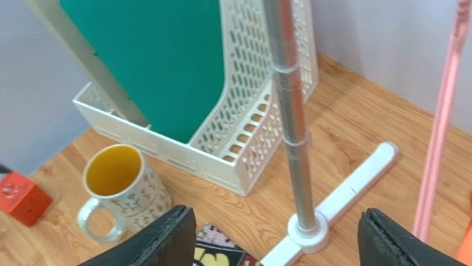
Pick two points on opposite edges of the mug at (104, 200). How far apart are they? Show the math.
True size: about 11.8 cm
Endpoints: (77, 218), (152, 169)
Size in the image = sqrt((152 - 77)^2 + (218 - 169)^2) = 90 px
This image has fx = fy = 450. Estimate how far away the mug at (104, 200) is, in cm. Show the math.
Distance from the camera = focal length * true size / size in the image = 450 * 11.8 / 90 = 59.0 cm
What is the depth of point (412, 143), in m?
0.717
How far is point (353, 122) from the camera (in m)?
0.756
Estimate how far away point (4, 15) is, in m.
0.665
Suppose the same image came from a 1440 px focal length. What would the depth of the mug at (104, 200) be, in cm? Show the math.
Distance from the camera = focal length * true size / size in the image = 1440 * 11.8 / 90 = 188.8 cm
